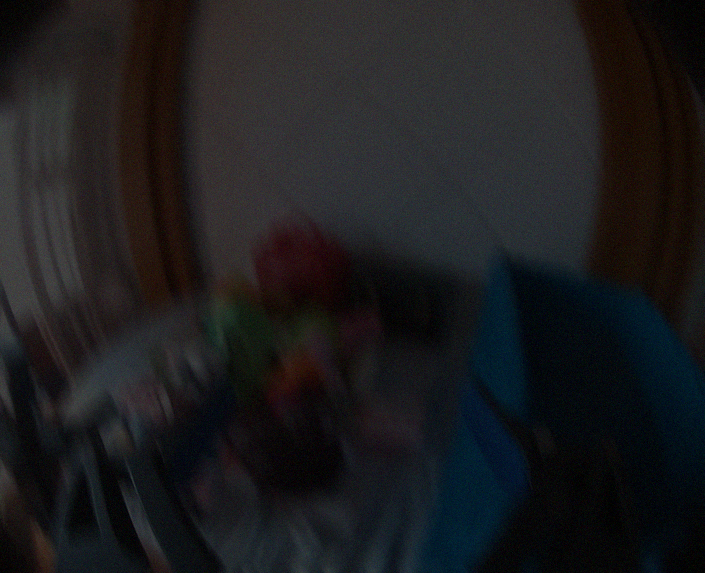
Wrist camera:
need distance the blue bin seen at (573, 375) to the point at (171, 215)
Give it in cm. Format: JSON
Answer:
{"value_cm": 152.1}
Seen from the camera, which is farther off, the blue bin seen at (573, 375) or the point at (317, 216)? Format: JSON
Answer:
{"value": "point at (317, 216)"}
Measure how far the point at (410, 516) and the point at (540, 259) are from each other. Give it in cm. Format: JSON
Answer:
{"value_cm": 81.9}
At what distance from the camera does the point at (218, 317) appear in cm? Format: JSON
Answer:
{"value_cm": 51.8}
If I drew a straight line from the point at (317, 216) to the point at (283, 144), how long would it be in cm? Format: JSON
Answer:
{"value_cm": 27.3}
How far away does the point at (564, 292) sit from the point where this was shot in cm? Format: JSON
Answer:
{"value_cm": 50.4}
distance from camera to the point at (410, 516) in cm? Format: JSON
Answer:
{"value_cm": 33.7}
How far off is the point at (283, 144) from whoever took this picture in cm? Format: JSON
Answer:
{"value_cm": 75.6}
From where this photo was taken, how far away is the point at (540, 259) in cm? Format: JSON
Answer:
{"value_cm": 71.4}
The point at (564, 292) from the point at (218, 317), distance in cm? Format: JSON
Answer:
{"value_cm": 79.9}
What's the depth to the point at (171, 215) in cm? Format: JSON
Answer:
{"value_cm": 91.6}
